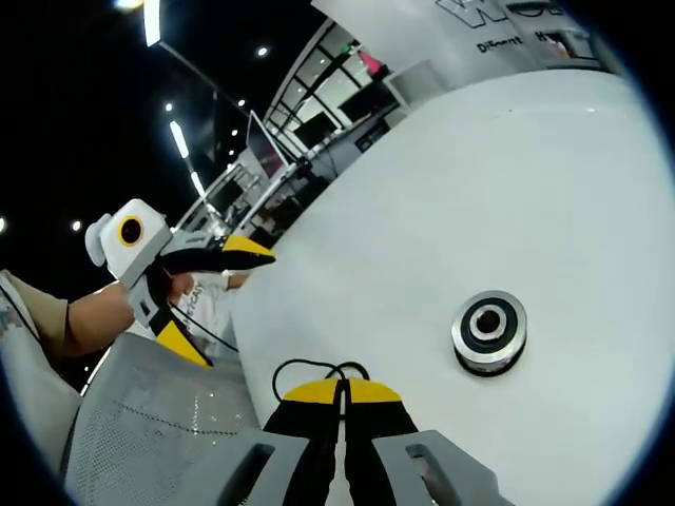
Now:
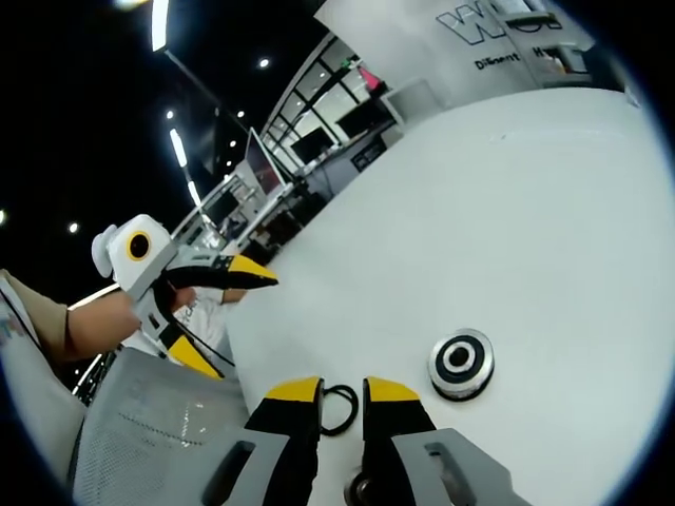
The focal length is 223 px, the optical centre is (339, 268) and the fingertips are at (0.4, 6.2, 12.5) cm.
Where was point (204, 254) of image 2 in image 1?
[199, 236]
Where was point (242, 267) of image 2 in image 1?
[236, 245]
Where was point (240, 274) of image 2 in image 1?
[235, 253]
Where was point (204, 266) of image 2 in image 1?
[198, 248]
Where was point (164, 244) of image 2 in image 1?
[157, 228]
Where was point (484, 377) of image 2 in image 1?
[517, 346]
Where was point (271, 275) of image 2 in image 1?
[267, 252]
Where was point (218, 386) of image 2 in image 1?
[220, 372]
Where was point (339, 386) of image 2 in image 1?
[346, 363]
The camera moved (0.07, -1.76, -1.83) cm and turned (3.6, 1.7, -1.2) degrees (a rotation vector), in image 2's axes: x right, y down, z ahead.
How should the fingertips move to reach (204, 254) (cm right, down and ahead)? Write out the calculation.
In image 1: (199, 236)
Lens distortion: too large to triangulate
Depth by eye ≈ 20.1 cm
Right of the camera ≈ -14.1 cm
Down from the camera ≈ -1.4 cm
From the fingertips = (right, down, depth) - fingertips = (-14.1, -1.4, 20.1) - (0.4, 6.2, 12.5) = (-14.5, -7.6, 7.6) cm
Between the fingers? no
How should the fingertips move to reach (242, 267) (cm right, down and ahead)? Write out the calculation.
In image 1: (236, 245)
Lens distortion: too large to triangulate
Depth by eye ≈ 18.9 cm
Right of the camera ≈ -8.9 cm
Down from the camera ≈ -0.1 cm
From the fingertips = (right, down, depth) - fingertips = (-8.9, -0.1, 18.9) - (0.4, 6.2, 12.5) = (-9.3, -6.3, 6.4) cm
Between the fingers? no
